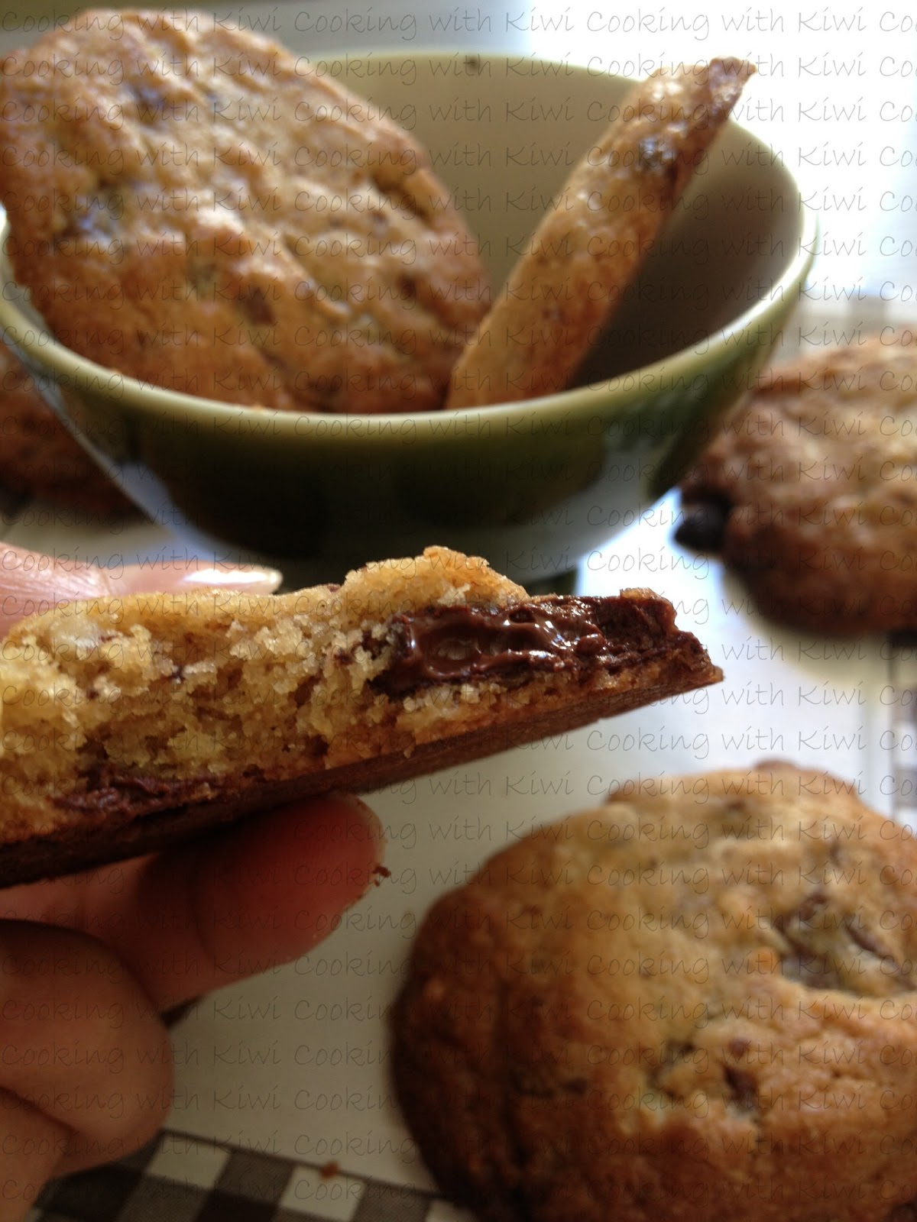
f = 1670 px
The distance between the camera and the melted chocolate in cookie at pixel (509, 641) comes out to eighteen centimetres.
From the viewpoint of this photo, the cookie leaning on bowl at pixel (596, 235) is twenty-three centimetres away.
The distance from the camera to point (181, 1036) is twenty-four centimetres.
